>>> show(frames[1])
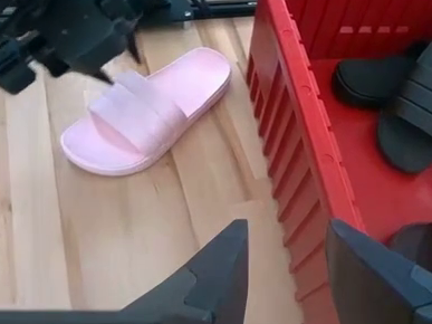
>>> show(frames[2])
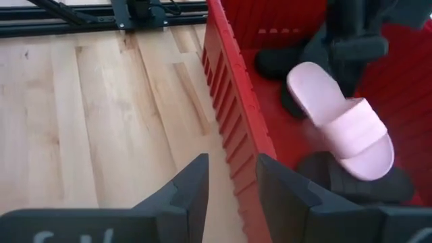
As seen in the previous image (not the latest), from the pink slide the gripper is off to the right.
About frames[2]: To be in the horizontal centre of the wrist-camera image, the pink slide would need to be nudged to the left.
